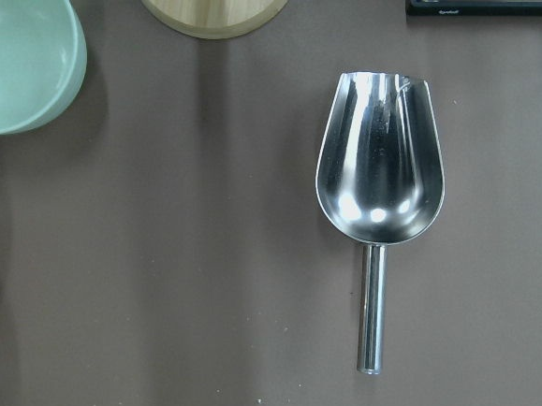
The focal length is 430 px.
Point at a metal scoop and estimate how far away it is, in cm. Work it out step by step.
Pixel: (381, 178)
Opposite edges: (380, 73), (380, 369)
Size in pixels = 369 - 73 = 296 px
Physical size: about 23.4 cm
Depth = focal length * physical size / size in pixels = 430 * 23.4 / 296 = 34.0 cm
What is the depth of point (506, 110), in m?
0.364
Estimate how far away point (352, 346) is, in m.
0.368
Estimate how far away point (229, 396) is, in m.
0.370
